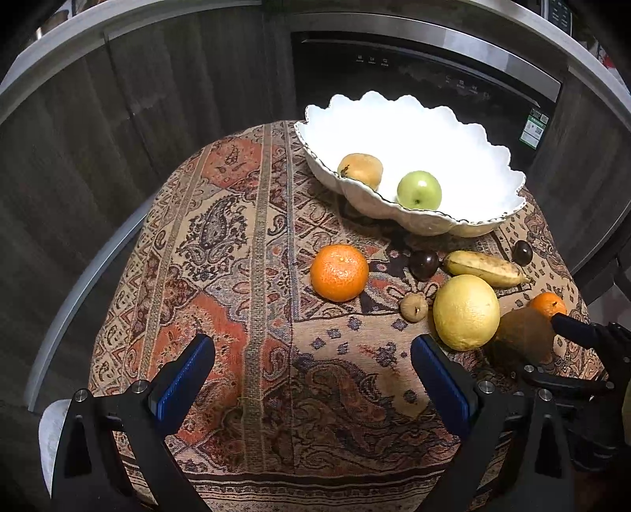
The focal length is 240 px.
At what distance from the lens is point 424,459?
0.394 feet

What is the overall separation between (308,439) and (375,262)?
159mm

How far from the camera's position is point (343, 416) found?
0.478 feet

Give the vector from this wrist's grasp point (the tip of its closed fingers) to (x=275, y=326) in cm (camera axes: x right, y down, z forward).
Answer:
(-2.8, 1.1, 5.5)

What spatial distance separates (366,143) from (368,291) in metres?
0.22

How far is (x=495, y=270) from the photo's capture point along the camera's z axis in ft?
0.59

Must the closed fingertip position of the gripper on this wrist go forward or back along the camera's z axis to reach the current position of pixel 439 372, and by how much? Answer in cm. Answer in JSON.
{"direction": "back", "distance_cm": 5.3}

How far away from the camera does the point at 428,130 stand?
0.986 ft

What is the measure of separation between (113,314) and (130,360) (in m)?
0.06

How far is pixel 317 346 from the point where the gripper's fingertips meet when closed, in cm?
5.2

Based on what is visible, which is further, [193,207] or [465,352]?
[193,207]

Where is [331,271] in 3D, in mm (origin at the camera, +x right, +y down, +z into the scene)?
(14, 2, 177)

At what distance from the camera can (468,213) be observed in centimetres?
23.7

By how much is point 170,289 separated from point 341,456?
207 mm

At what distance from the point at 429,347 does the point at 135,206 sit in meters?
0.47

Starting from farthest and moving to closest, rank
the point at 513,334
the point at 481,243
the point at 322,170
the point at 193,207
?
the point at 193,207 > the point at 481,243 > the point at 322,170 > the point at 513,334

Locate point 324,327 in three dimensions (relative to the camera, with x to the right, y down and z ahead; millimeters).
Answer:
(10, 46, 184)

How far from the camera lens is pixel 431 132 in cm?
29.9

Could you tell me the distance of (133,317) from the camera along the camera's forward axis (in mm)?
188

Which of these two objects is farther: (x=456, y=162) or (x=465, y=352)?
(x=456, y=162)

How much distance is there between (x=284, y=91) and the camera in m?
0.51

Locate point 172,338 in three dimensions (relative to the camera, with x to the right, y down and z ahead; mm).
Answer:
(-121, 61, 178)

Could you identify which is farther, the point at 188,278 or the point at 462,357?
the point at 188,278

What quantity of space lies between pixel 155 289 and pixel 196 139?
0.34 m

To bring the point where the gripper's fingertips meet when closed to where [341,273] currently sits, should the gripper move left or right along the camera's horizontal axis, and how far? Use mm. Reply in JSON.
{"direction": "right", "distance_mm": 22}

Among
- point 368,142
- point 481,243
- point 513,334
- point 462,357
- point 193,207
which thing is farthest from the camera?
point 368,142

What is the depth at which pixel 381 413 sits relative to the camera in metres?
0.14
